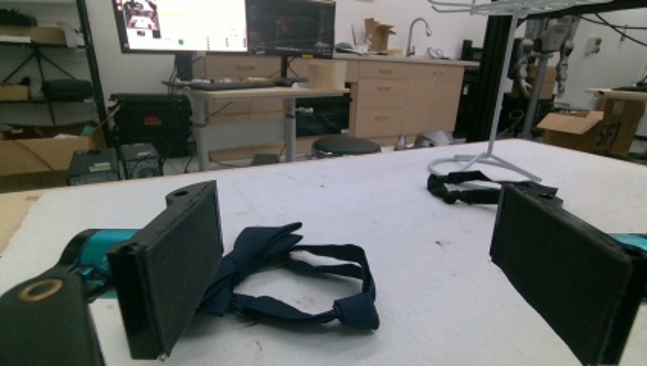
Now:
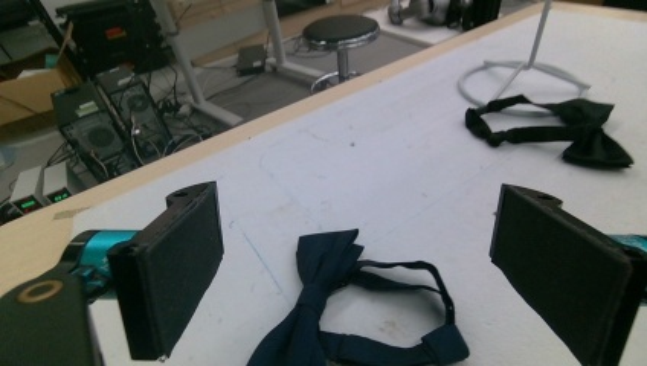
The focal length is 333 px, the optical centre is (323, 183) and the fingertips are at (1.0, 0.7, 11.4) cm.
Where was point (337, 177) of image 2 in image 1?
[299, 202]
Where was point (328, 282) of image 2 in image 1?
[254, 255]
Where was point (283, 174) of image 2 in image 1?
[251, 194]
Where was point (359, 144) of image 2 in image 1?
[328, 186]
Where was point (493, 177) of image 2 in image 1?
[443, 221]
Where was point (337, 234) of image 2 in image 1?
[281, 226]
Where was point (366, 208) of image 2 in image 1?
[318, 223]
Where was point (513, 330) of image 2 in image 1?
[431, 320]
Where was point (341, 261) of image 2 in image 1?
[274, 241]
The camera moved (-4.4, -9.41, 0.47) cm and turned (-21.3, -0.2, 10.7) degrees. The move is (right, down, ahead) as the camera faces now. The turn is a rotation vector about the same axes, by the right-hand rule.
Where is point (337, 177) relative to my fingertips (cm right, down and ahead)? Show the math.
Same point in image 1: (299, 202)
Lens distortion: small
With the camera's turn undone = (299, 202) rotated by (21.3, 0.2, -10.7) degrees = (291, 80)
Parallax in y = 80 - 177 = -97 px
Pixels from centre = 80 - 183 = -103 px
Depth = (focal length · move down - pixels from centre · move ahead) / parallax = (333 · (-9.41) - (-103) · 0.47) / (-97) = (-3133.53 - (-48.41)) / (-97) = -3085.12 / (-97) = 31.8 cm
Right of the camera = (x - centre x) · depth / focal length = (337 - 323) · 31.8 / 333 = 1.3 cm
Down from the camera = (y - centre y) · depth / focal length = (177 - 183) · 31.8 / 333 = -0.6 cm
Offset = (right, down, depth) - fingertips = (1.3, -0.6, 31.8) - (1.0, 0.7, 11.4) = (0.3, -1.3, 20.4) cm
If I closed now, would that point be between the fingertips? no
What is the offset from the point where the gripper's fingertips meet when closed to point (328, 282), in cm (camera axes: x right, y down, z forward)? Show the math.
Same point in image 1: (254, 255)
Lens distortion: small
With the camera's turn undone = (254, 255) rotated by (21.3, 0.2, -10.7) degrees = (259, 142)
Parallax in y = 142 - 282 = -140 px
Pixels from centre = 142 - 183 = -41 px
Depth = (focal length · move down - pixels from centre · move ahead) / parallax = (333 · (-9.41) - (-41) · 0.47) / (-140) = (-3133.53 - (-19.27)) / (-140) = -3114.26 / (-140) = 22.2 cm
Right of the camera = (x - centre x) · depth / focal length = (328 - 323) · 22.2 / 333 = 0.3 cm
Down from the camera = (y - centre y) · depth / focal length = (282 - 183) · 22.2 / 333 = 6.6 cm
Offset = (right, down, depth) - fingertips = (0.3, 6.6, 22.2) - (1.0, 0.7, 11.4) = (-0.7, 5.9, 10.8) cm
If I closed now, would that point be between the fingertips? no
